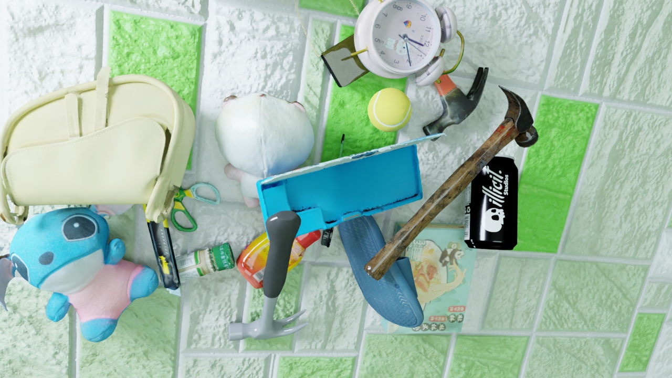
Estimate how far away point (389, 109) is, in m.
0.689
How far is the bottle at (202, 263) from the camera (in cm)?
73.4
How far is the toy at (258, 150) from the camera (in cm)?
68.7
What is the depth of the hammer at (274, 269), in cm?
69.7
